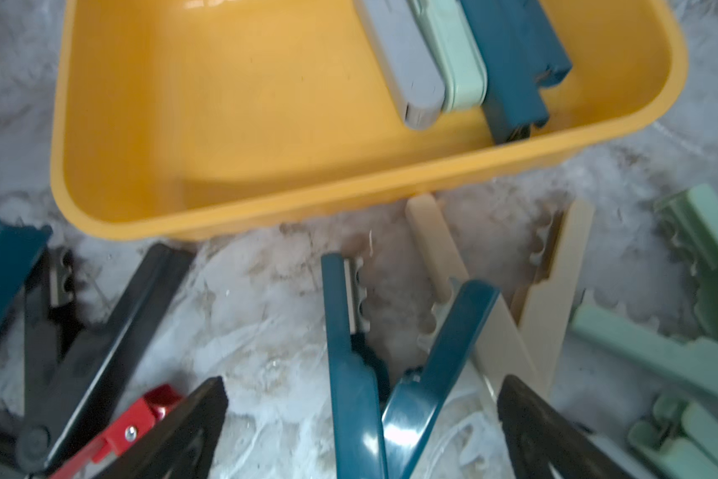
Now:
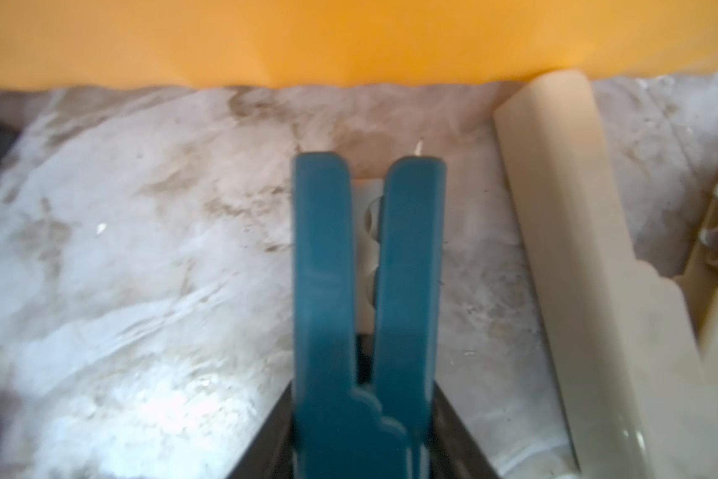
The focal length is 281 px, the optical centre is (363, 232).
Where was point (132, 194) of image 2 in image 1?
[240, 275]
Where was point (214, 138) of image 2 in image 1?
[274, 245]
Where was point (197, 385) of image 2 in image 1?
[270, 365]
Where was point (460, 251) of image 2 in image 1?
[398, 284]
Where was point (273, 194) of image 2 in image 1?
[301, 267]
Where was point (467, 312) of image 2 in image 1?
[405, 318]
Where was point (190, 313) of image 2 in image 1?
[266, 329]
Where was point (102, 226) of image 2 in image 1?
[228, 291]
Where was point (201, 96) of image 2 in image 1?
[267, 227]
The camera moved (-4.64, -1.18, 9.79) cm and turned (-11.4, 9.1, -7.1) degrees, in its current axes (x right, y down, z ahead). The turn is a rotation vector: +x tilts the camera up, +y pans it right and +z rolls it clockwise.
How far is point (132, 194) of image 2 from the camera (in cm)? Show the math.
Match in image 1: (240, 275)
Lens distortion: small
With the camera's turn undone = (240, 275) rotated by (11.4, -9.1, 7.1) degrees = (182, 200)
Shift in x = 182 - 132 = 50 px
Pixels from centre = 182 - 363 = -181 px
Depth = (focal length * move right - pixels from centre * move ahead) / shift = (281 * (-4.64) - (-181) * 9.79) / 50 = (-1303.84 - (-1771.99)) / 50 = 468.15 / 50 = 9.4 cm
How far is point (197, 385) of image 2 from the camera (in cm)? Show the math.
Match in image 1: (270, 365)
Lens distortion: small, but non-square pixels can throw off triangulation
Depth: about 9.4 cm
